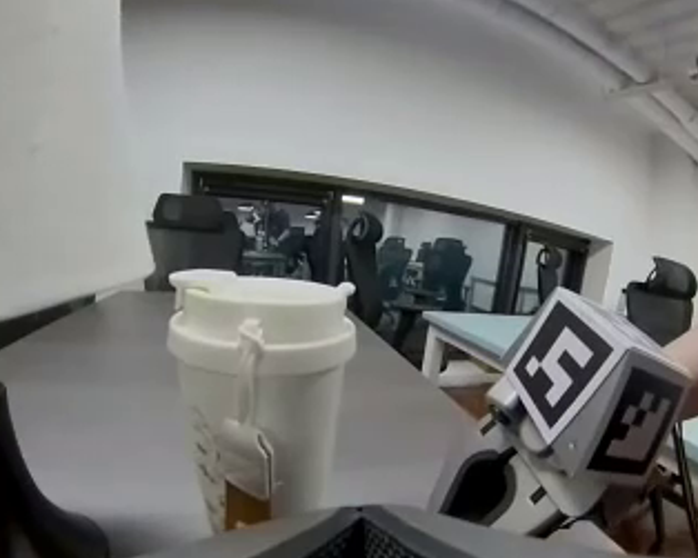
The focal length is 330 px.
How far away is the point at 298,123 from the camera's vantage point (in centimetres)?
190.4

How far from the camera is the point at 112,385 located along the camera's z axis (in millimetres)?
398

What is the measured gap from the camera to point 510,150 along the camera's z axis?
2.280 meters

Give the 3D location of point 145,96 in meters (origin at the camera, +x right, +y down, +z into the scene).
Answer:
(-1.118, -1.054, 1.655)

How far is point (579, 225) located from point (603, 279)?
65.0cm

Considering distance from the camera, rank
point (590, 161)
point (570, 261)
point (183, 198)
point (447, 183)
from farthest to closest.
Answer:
point (570, 261), point (590, 161), point (447, 183), point (183, 198)

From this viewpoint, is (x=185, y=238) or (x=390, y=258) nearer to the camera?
(x=185, y=238)

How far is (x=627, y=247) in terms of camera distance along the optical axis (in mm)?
2721

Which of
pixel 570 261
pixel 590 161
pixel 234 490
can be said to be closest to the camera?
pixel 234 490

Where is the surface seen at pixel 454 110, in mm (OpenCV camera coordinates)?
(690, -1149, 2139)

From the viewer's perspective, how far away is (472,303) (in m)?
2.767

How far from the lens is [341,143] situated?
6.503 ft

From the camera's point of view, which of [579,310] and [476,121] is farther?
[476,121]

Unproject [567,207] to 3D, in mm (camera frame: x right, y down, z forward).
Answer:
(1770, -634, 2482)

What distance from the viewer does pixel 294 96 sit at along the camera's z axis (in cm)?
188.0

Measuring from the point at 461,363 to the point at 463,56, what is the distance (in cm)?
223.5

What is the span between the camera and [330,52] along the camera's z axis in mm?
1898

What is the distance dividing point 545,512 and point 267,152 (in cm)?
201.8

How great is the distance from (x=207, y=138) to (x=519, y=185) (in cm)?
209.3

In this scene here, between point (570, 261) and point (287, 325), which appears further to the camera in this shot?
point (570, 261)

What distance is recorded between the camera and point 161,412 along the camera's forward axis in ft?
1.160

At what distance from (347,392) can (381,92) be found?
203.8 centimetres

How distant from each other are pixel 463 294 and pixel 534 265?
0.786m
